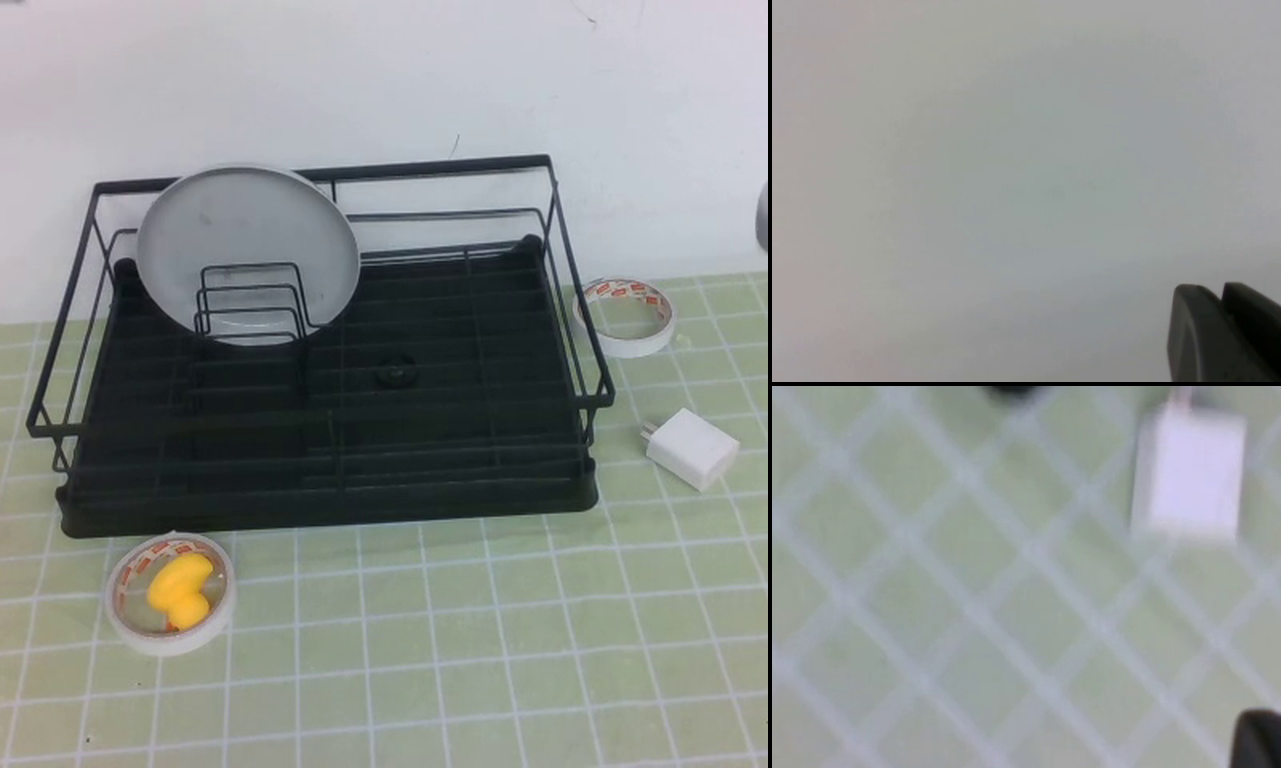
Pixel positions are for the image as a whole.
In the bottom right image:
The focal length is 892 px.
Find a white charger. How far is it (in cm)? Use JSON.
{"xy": [1190, 476], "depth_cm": 42.4}
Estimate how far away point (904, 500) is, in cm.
41.6
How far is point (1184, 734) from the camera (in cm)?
43.9
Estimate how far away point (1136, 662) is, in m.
0.437
